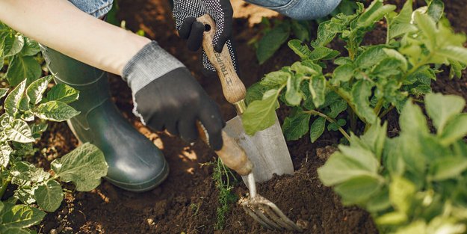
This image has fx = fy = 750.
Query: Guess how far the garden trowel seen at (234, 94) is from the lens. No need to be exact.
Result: 117 cm
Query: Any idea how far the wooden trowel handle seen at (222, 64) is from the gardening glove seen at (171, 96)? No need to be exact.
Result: 18 cm
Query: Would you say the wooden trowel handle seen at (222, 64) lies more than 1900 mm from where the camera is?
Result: no
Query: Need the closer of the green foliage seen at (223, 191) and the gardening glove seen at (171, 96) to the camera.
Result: the gardening glove
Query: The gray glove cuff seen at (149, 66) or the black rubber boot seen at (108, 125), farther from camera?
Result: the black rubber boot
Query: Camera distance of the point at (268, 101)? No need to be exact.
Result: 107 cm
